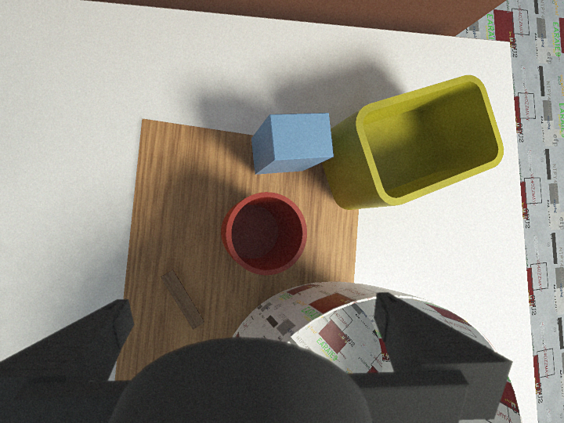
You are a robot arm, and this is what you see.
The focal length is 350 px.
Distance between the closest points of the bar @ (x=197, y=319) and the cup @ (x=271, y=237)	61 mm
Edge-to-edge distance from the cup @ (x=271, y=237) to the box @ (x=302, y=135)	29 mm
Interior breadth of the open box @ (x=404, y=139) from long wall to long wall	90 mm
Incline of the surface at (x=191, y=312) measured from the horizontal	1 degree
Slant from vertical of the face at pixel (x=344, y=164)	0 degrees
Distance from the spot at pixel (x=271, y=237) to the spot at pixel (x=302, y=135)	138 mm
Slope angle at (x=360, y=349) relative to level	0 degrees
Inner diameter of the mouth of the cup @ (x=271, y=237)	70 mm
